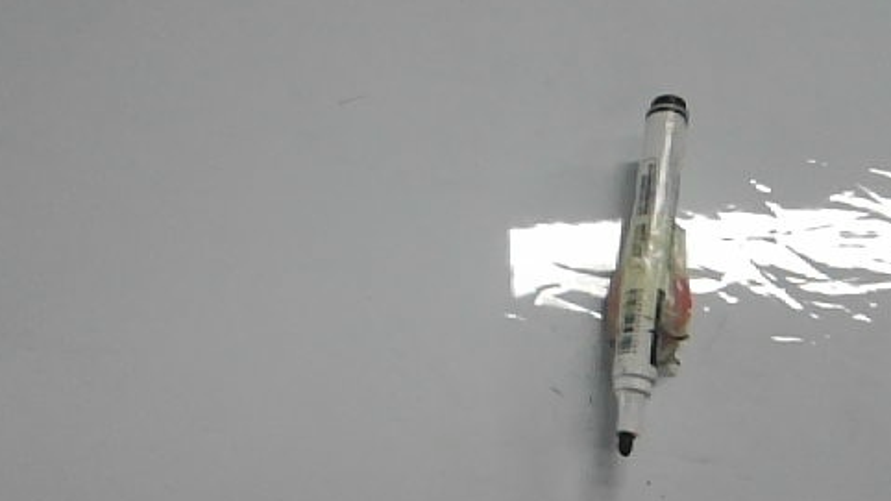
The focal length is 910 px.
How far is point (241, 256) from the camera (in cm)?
35.4
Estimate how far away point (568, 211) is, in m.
0.354
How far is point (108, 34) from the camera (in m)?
0.398
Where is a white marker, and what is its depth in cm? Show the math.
Pixel: (649, 235)
Opposite edges: (618, 270), (668, 278)
Apparent size = √((668 - 618)² + (278 - 270)²) = 51 px
Physical size ≈ 1.7 cm
Distance = focal length × physical size / apparent size = 910 × 1.7 / 51 = 30.3 cm
